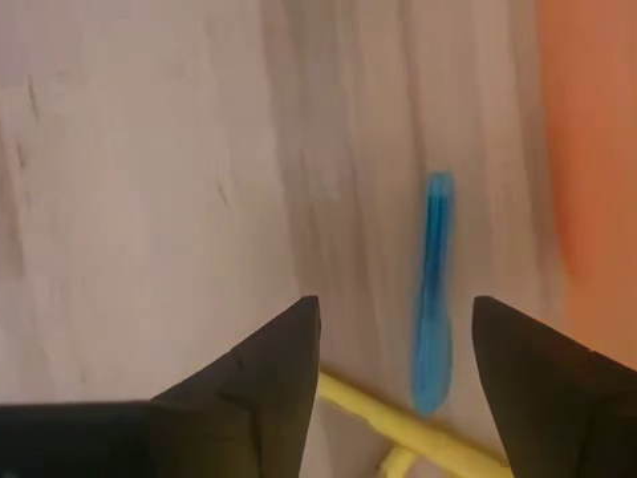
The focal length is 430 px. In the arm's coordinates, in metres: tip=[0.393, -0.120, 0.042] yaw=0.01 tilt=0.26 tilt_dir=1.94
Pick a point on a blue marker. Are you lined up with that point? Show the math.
Blue marker: pixel (431, 291)
Where the gripper would land: (399, 273)
Error right in the picture ≈ 0.013 m
Error up in the picture ≈ -0.007 m
Picture right, in the arm's axes = (cos(yaw), sin(yaw)) = (cos(0.01), sin(0.01)) = (1.000, 0.010)
Picture up, in the arm's axes = (-sin(yaw), cos(yaw)) = (-0.010, 1.000)
Move = error right × picture right + error up × picture up = 0.013 × (1.000, 0.010) + (-0.007) × (-0.010, 1.000) = (0.013, -0.007) m
New position = tip + move = (0.393, -0.120) + (0.013, -0.007) = (0.406, -0.127) m
Length of the move = √(0.013² + (-0.007)²) = 0.015 m
Lined up (within 0.02 m)? 0.015 < 0.02, so yes
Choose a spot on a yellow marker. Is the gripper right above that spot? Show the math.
Yellow marker: pixel (402, 428)
Where the gripper would land: (399, 273)
Error right in the picture ≈ 0.002 m
Error up in the picture ≈ -0.061 m
Picture right, in the arm's axes = (cos(yaw), sin(yaw)) = (cos(0.01), sin(0.01)) = (1.000, 0.010)
Picture up, in the arm's axes = (-sin(yaw), cos(yaw)) = (-0.010, 1.000)
Move = error right × picture right + error up × picture up = 0.002 × (1.000, 0.010) + (-0.061) × (-0.010, 1.000) = (0.003, -0.061) m
New position = tip + move = (0.393, -0.120) + (0.003, -0.061) = (0.396, -0.181) m
Length of the move = √(0.003² + (-0.061)²) = 0.061 m
Lined up (within 0.02 m)? 0.061 ≥ 0.02, so no
